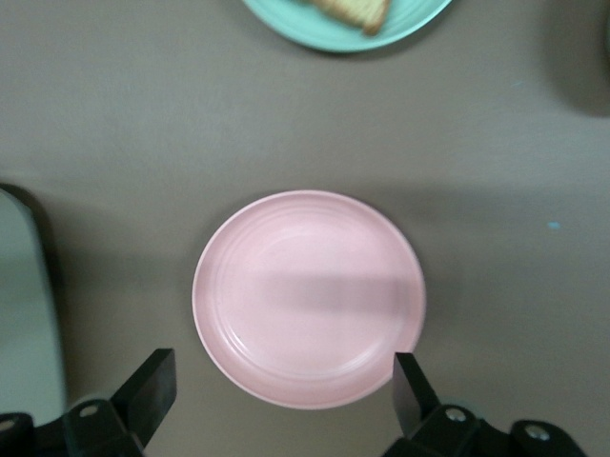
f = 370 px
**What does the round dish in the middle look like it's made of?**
It looks like smooth, slightly shiny plastic.

**Estimate depth: the pink plate seen at [309, 296]. A rough figure will do.**
Around 34 cm

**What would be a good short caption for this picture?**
Robot gripper above a tabletop

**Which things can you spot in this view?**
I can see a pink plate, a teal plate with what looks like bread on it, a pale green object at the left, and black gripper fingers.

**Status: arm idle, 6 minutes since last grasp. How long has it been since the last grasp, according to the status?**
6 minutes

**Tell me: the spot at [98, 417] or the spot at [596, 150], which is nearer the camera?**
The spot at [98, 417]

